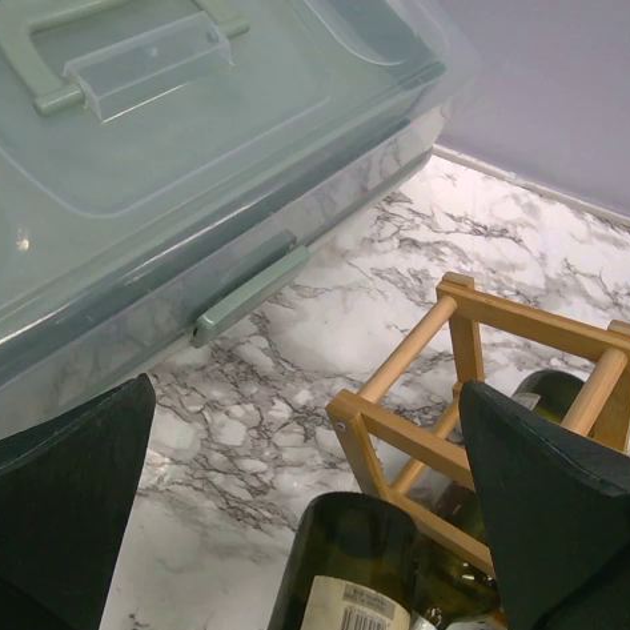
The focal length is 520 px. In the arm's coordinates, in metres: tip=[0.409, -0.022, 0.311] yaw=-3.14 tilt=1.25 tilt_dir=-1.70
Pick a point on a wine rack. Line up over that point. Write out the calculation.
Wine rack: pixel (460, 312)
Where the gripper would land: (187, 472)
Gap right in the image ≈ 0.147 m
Gap up in the image ≈ 0.093 m
Image right, in the arm's axes = (cos(yaw), sin(yaw)) = (cos(-3.14), sin(-3.14)) = (-1.000, -0.002)
Image up, in the arm's axes = (-sin(yaw), cos(yaw)) = (0.002, -1.000)
Move = gap right × image right + gap up × image up = 0.147 × (-1.000, -0.002) + 0.093 × (0.002, -1.000) = (-0.147, -0.093) m
New position = tip + move = (0.409, -0.022) + (-0.147, -0.093) = (0.262, -0.115) m
Distance to move = √((-0.147)² + (-0.093)²) = 0.174 m
Lined up to begin with (within 0.02 m)? 0.174 ≥ 0.02, so no
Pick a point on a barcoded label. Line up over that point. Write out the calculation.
Barcoded label: pixel (344, 609)
Where the gripper would land: (187, 472)
Gap right in the image ≈ 0.064 m
Gap up in the image ≈ -0.077 m
Image right, in the arm's axes = (cos(yaw), sin(yaw)) = (cos(-3.14), sin(-3.14)) = (-1.000, -0.002)
Image up, in the arm's axes = (-sin(yaw), cos(yaw)) = (0.002, -1.000)
Move = gap right × image right + gap up × image up = 0.064 × (-1.000, -0.002) + (-0.077) × (0.002, -1.000) = (-0.064, 0.077) m
New position = tip + move = (0.409, -0.022) + (-0.064, 0.077) = (0.345, 0.055) m
Distance to move = √((-0.064)² + 0.077²) = 0.100 m
Lined up to begin with (within 0.02 m)? 0.100 ≥ 0.02, so no
